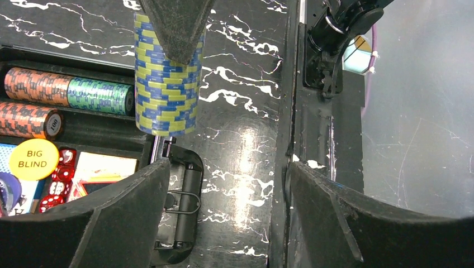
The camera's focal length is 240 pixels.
Suppose you drive the end effector forward by 20 cm. Would you still come up short of the yellow BIG BLIND disc? Return a boolean.
Answer:
false
Measure the sideways offset of the yellow BIG BLIND disc from the jaws. Answer in a sentence.
Answer:
My estimate is 22.3 cm left.
